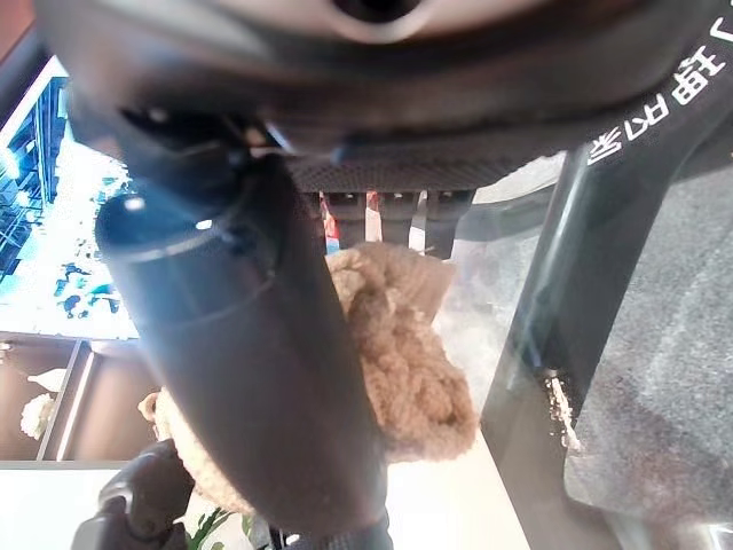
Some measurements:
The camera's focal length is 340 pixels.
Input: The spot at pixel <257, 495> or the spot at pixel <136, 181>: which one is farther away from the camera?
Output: The spot at pixel <257, 495>
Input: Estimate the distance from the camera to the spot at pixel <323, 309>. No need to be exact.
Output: 0.08 m
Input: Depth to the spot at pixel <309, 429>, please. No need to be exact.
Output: 0.08 m
